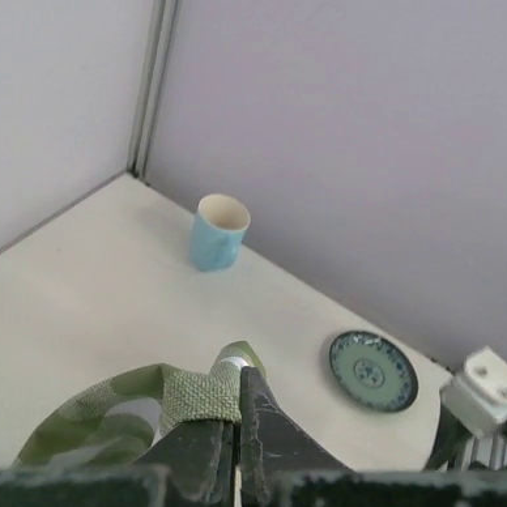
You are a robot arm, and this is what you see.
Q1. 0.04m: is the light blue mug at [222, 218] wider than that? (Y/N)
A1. Y

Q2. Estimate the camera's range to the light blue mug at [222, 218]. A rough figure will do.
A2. 0.81m

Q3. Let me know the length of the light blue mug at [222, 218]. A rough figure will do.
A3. 0.12m

